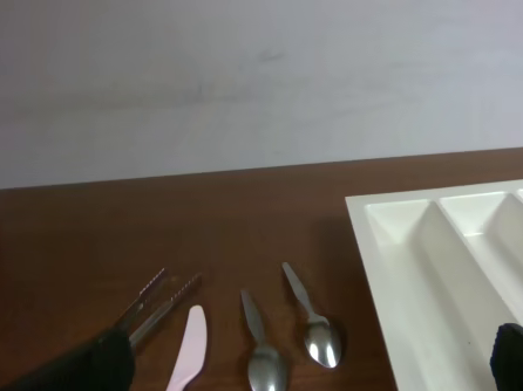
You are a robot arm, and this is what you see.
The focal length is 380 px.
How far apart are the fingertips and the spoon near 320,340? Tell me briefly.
Distance from the fingertips to the spoon near 320,340: 21.3 cm.

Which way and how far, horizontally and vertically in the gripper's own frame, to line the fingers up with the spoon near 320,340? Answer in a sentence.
The in-plane displacement from the gripper axis to the spoon near 320,340 amounts to 0.4 cm to the right and 14.9 cm down.

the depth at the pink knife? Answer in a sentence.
In this image, the depth of the pink knife is roughly 30.3 cm.

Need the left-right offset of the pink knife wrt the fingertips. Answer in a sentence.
Measured sideways from the fingers, the position of the pink knife is 9.9 cm to the left.

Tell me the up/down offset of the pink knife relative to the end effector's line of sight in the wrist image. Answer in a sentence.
The TCP, moving up or down in the tool frame to center on the pink knife, needs to go 16.7 cm down.

